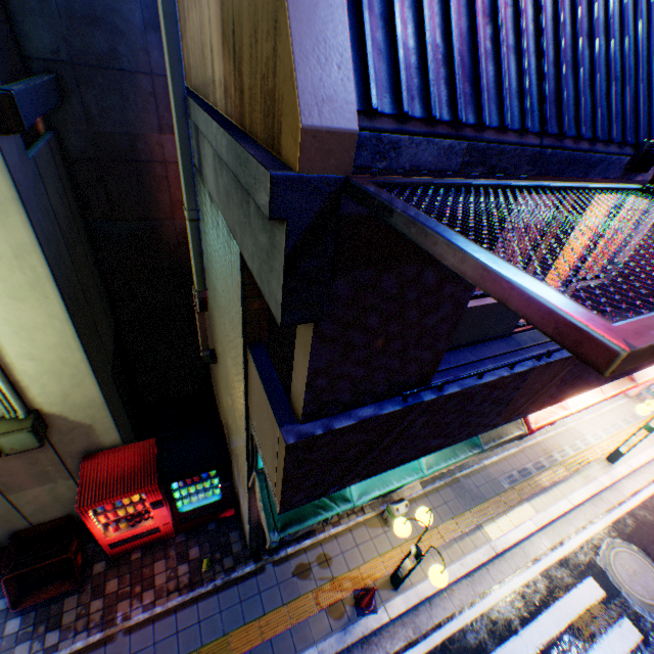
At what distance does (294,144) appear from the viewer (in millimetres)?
1278

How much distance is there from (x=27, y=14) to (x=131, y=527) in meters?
7.73

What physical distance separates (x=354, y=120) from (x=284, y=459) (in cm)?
228

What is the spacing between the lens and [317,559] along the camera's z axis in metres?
6.52

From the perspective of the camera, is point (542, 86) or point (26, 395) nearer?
point (542, 86)

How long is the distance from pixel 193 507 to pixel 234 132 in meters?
6.62

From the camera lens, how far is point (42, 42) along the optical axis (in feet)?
14.2

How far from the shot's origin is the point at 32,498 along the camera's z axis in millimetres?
5629

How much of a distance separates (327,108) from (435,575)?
19.9 feet

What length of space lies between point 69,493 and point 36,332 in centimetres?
366

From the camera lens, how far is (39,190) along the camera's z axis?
12.3 ft

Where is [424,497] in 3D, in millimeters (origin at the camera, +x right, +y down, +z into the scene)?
(2330, 4063, 7809)

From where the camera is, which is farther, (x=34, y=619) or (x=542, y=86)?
(x=34, y=619)

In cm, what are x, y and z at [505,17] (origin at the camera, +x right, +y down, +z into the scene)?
(93, -161, 170)

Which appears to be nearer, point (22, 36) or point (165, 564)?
point (22, 36)

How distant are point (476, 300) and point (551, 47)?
135 inches

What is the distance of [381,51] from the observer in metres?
1.41

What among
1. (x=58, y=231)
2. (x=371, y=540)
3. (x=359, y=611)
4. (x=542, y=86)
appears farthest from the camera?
(x=371, y=540)

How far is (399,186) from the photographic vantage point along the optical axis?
146 cm

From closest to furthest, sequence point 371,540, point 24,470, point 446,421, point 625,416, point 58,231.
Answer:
point 446,421
point 58,231
point 24,470
point 371,540
point 625,416

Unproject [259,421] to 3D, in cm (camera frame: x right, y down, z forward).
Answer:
(-69, 96, 333)

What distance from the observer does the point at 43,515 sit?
5.99 m

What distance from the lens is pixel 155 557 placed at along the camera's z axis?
622 centimetres
